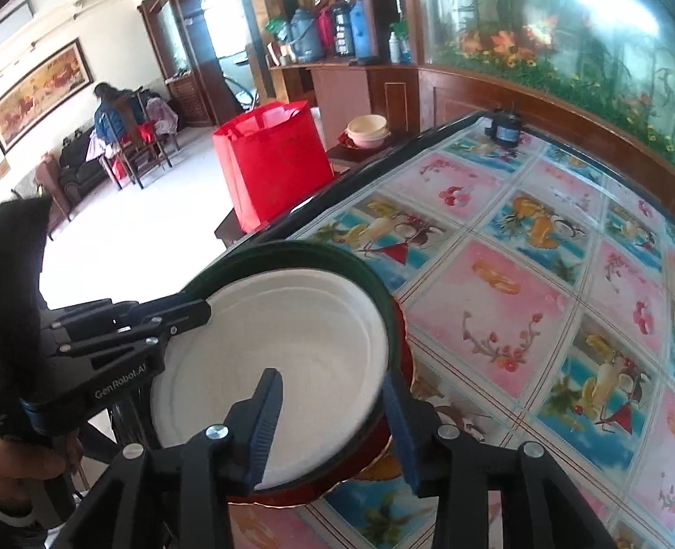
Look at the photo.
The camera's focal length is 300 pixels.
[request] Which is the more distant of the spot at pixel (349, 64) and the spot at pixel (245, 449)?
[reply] the spot at pixel (349, 64)
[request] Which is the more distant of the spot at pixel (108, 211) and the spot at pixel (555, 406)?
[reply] the spot at pixel (108, 211)
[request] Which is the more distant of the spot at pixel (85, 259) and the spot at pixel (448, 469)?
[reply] the spot at pixel (85, 259)
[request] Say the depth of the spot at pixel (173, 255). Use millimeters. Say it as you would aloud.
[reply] one thousand five hundred fifty-nine millimetres
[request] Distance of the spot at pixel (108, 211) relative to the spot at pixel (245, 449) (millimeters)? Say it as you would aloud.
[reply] three thousand two hundred seventy-five millimetres
